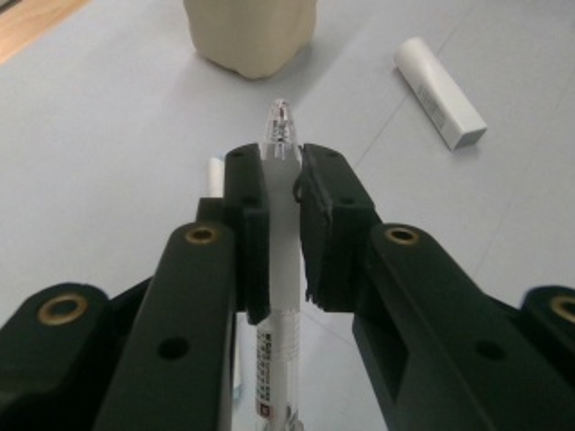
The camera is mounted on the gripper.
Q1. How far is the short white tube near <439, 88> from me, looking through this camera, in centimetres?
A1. ~27.2 cm

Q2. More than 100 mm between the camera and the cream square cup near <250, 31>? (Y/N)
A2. Y

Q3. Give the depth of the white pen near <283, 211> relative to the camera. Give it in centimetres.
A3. ~10.3 cm

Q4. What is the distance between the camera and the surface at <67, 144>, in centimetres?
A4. ~26.9 cm

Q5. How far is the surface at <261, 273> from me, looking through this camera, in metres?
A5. ~0.086 m

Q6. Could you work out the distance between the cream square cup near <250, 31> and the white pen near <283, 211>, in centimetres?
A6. ~19.6 cm

